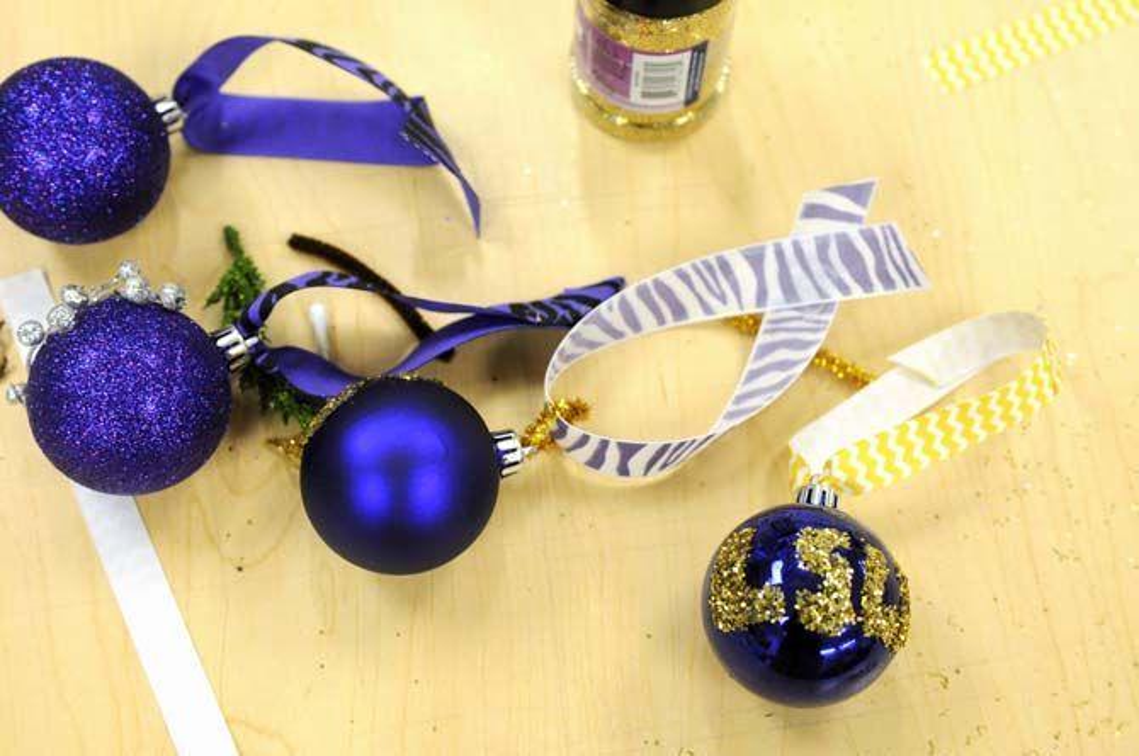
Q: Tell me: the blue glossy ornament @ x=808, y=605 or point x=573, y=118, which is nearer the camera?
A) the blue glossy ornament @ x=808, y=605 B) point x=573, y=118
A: A
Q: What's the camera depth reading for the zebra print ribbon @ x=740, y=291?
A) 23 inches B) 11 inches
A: A
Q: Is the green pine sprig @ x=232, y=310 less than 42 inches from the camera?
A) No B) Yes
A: B
